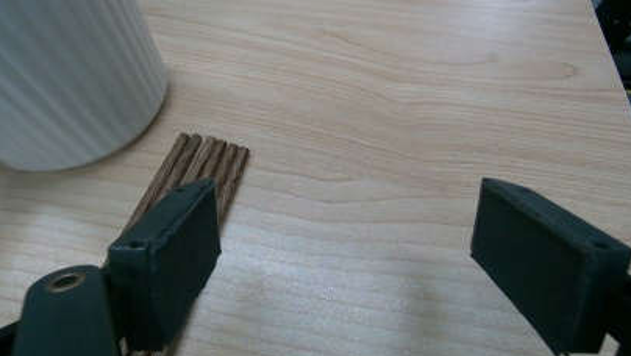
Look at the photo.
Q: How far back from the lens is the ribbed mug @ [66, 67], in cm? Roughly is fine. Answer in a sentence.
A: Its depth is about 11 cm.
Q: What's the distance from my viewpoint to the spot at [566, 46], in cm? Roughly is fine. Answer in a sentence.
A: The spot at [566, 46] sits about 19 cm away.
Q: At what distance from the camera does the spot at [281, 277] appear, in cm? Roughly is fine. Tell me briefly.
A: 12 cm from the camera.
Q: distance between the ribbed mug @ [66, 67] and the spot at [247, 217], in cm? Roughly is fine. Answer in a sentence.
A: The distance is about 8 cm.
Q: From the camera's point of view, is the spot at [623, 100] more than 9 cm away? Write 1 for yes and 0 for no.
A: 1
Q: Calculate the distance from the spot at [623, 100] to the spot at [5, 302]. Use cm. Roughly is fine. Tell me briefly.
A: Best guess: 28 cm.
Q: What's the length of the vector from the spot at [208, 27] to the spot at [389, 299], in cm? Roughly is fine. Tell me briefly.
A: Close to 18 cm.
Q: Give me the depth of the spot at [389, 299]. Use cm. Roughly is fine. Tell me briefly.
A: Roughly 12 cm from the viewpoint.
